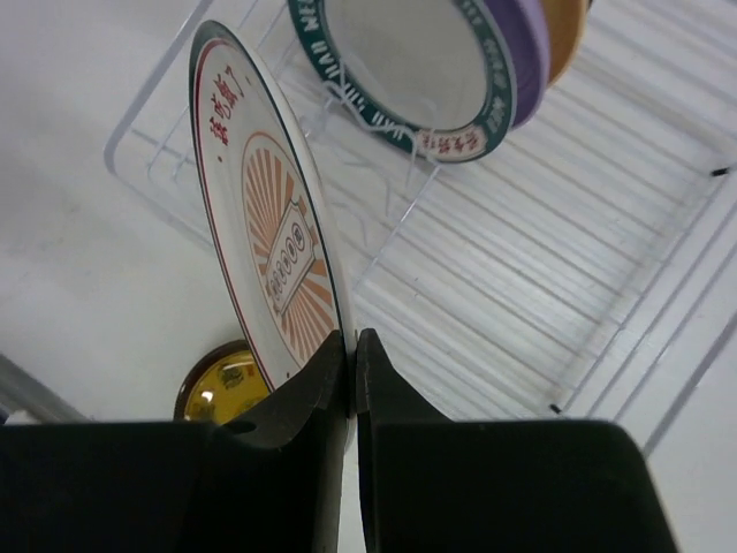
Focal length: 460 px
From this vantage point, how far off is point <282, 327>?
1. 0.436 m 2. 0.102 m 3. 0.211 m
3
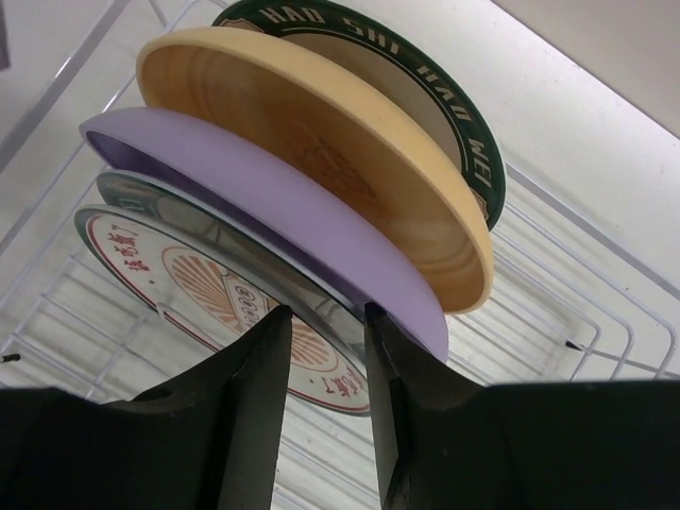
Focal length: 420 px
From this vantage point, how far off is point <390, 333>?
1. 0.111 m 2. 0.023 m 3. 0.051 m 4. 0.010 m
1
